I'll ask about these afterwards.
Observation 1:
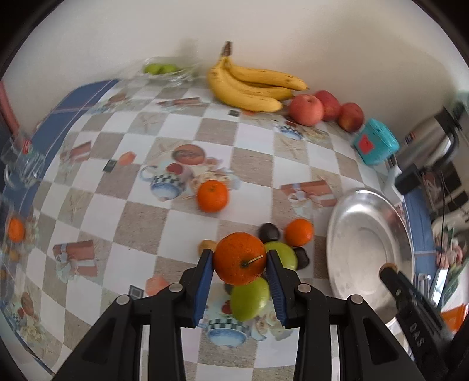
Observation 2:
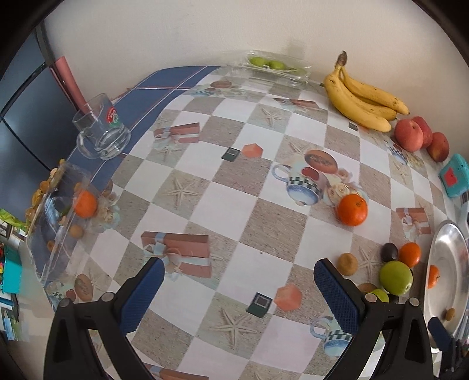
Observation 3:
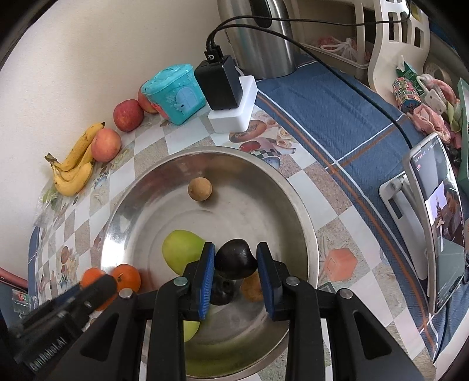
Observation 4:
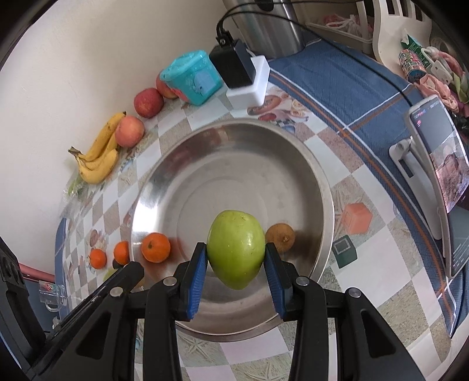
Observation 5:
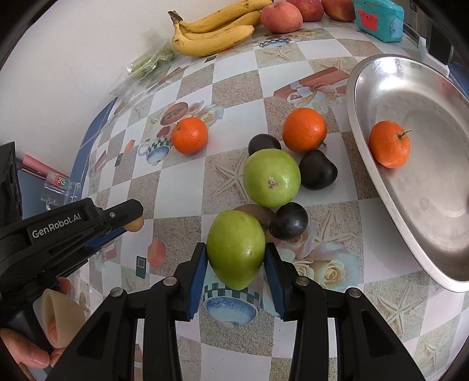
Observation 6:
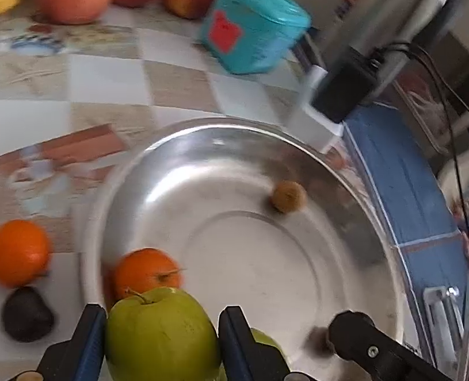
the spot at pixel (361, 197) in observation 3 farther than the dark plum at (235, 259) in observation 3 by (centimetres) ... 3.4
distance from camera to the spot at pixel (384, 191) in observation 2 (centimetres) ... 21.2
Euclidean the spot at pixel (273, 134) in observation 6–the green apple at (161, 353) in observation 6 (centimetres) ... 21.0
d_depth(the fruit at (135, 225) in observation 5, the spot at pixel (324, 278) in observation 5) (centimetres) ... 3.9
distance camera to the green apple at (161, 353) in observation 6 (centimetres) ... 9.4
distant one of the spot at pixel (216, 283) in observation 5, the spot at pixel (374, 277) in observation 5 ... spot at pixel (216, 283) in observation 5
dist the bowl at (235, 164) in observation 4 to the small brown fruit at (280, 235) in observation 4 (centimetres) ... 10.7
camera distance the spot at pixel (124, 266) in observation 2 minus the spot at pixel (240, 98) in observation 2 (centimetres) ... -12.0
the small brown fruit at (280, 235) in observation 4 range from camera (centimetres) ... 14.0
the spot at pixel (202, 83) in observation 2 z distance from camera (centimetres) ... 36.5
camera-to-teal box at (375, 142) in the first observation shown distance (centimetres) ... 28.0
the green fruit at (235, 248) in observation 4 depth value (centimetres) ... 10.2
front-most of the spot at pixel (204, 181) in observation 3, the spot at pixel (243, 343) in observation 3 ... spot at pixel (243, 343) in observation 3
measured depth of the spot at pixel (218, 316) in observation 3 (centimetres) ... 14.0
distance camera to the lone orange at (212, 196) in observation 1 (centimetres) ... 20.4
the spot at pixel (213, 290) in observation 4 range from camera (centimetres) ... 17.0
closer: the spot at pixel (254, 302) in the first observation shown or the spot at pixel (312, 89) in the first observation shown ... spot at pixel (254, 302) in the first observation shown
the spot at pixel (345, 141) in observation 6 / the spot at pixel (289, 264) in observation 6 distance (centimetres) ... 19.6
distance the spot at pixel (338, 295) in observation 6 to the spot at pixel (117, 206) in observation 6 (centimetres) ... 18.2
